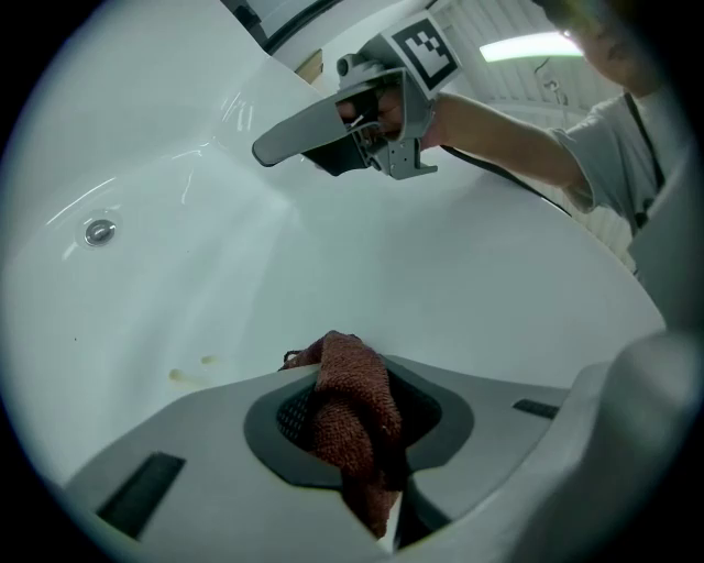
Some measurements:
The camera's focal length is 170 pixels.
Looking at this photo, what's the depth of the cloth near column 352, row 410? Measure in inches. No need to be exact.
The cloth near column 352, row 410 sits about 3 inches away.

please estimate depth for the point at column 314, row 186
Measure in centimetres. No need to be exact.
It's roughly 54 centimetres from the lens.

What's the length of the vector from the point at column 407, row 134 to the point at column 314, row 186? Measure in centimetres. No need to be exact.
I get 49 centimetres.

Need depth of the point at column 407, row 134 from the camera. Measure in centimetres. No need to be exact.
Around 13 centimetres.

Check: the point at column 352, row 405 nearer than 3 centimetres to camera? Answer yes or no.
no

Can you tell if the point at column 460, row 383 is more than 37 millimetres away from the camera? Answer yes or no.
yes

